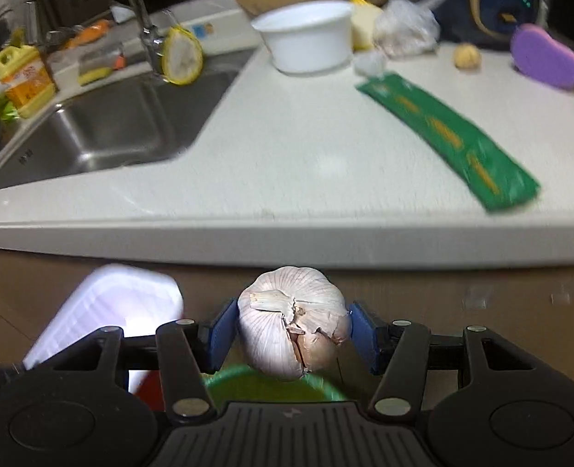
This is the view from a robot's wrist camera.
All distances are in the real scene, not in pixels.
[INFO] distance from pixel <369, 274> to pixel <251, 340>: 19 centimeters.
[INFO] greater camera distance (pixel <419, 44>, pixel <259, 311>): Pixel <419, 44>.
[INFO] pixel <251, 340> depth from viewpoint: 12 centimeters.
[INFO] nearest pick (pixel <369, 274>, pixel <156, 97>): Pixel <369, 274>.
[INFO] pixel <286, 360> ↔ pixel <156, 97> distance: 74 centimeters.
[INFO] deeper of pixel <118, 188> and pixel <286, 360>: Pixel <118, 188>.
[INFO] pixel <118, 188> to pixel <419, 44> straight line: 44 centimeters.
